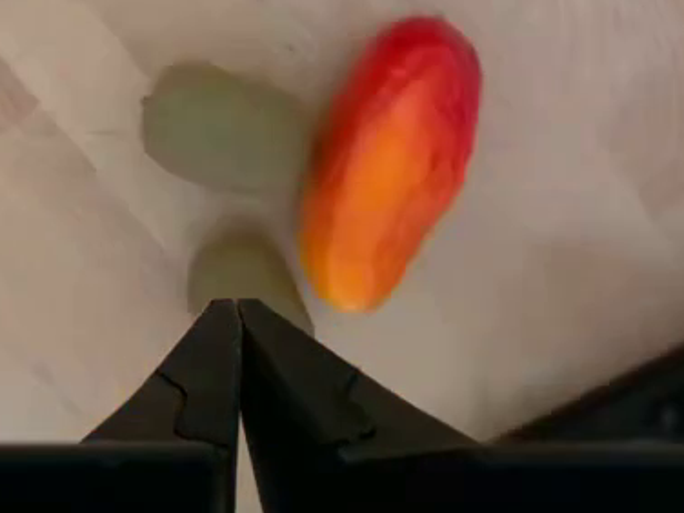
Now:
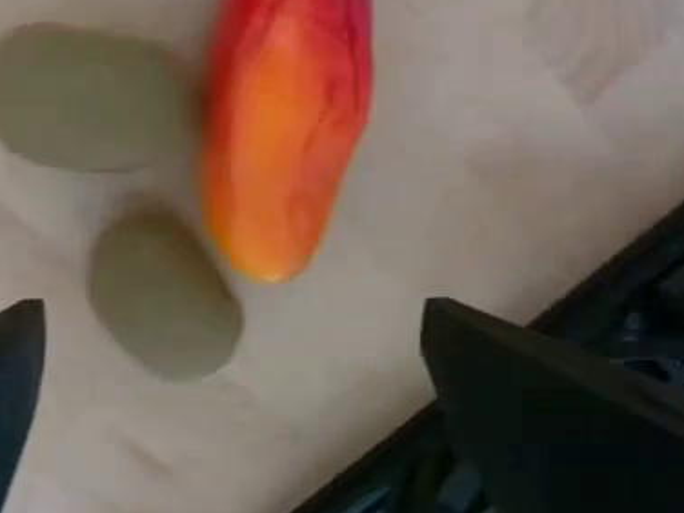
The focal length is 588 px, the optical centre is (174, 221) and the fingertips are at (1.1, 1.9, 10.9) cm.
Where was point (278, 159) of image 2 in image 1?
[377, 210]
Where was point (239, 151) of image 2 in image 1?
[345, 198]
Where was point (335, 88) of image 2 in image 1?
[439, 160]
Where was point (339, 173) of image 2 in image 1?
[426, 231]
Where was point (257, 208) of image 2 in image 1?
[351, 248]
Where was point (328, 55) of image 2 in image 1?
[438, 132]
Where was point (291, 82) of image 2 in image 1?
[403, 149]
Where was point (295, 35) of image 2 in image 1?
[414, 111]
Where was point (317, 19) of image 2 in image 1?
[435, 101]
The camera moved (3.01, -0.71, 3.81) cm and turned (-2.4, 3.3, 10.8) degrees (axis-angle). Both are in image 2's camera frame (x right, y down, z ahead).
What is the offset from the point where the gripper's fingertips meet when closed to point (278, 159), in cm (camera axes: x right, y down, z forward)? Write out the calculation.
Match in image 1: (377, 210)
Lens distortion: small
Corrected for the turn = (377, 210) rotated by (2.4, -3.3, -10.8) degrees = (333, 152)
Parallax in x = 333 - 278 = 55 px
Pixels from centre = 333 - 174 = 159 px
Depth = (focal length * move right - pixels from centre * move ahead) / parallax = (588 * 3.01 - 159 * 3.81) / 55 = (1769.88 - 605.79) / 55 = 1164.09 / 55 = 21.2 cm
Right of the camera = (x - centre x) * depth / focal length = (278 - 174) * 21.2 / 588 = 3.7 cm
Down from the camera = (y - centre y) * depth / focal length = (159 - 221) * 21.2 / 588 = -2.2 cm
From the fingertips = (right, down, depth) - fingertips = (3.7, -2.2, 21.2) - (1.1, 1.9, 10.9) = (2.6, -4.1, 10.3) cm
Between the fingers? no
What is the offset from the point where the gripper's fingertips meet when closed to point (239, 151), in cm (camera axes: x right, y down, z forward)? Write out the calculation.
Match in image 1: (345, 198)
Lens distortion: small
Corrected for the turn = (345, 198) rotated by (2.4, -3.3, -10.8) degrees = (300, 146)
Parallax in x = 300 - 239 = 61 px
Pixels from centre = 300 - 174 = 126 px
Depth = (focal length * move right - pixels from centre * move ahead) / parallax = (588 * 3.01 - 126 * 3.81) / 61 = (1769.88 - 480.06) / 61 = 1289.82 / 61 = 21.1 cm
Right of the camera = (x - centre x) * depth / focal length = (239 - 174) * 21.1 / 588 = 2.3 cm
Down from the camera = (y - centre y) * depth / focal length = (151 - 221) * 21.1 / 588 = -2.5 cm
From the fingertips = (right, down, depth) - fingertips = (2.3, -2.5, 21.1) - (1.1, 1.9, 10.9) = (1.2, -4.4, 10.2) cm
Between the fingers? no
